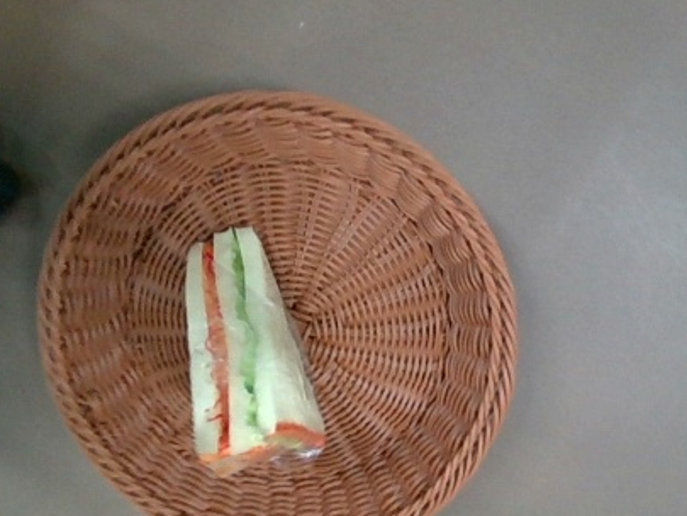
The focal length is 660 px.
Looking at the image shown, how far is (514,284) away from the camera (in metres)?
0.429

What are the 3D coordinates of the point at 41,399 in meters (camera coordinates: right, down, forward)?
(-0.222, 0.105, 0.481)

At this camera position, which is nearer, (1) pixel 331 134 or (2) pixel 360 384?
(1) pixel 331 134

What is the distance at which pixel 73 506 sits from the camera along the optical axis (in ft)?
1.615

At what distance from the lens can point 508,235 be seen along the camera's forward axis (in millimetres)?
425

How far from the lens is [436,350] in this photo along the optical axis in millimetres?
430

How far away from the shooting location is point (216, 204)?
0.430 m

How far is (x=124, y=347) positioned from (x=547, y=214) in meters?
0.295

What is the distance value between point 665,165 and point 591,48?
85mm

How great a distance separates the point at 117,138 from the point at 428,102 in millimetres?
203

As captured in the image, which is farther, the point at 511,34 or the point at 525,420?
the point at 525,420

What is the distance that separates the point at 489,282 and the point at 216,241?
0.169 meters

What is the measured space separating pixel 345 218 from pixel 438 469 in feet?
0.556

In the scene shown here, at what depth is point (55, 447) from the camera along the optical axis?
48.6cm

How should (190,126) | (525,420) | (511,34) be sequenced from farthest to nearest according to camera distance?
(525,420)
(511,34)
(190,126)

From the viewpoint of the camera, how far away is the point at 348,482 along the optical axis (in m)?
0.445

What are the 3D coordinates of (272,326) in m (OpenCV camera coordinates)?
(-0.040, 0.040, 0.375)

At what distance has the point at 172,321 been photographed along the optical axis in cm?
44.6

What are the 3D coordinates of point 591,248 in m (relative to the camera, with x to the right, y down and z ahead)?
(0.160, -0.006, 0.421)

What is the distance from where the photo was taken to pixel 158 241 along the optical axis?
43.9 centimetres

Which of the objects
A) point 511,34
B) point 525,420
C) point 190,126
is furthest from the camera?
point 525,420

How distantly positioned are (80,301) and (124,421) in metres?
0.087

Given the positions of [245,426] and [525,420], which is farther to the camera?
[525,420]
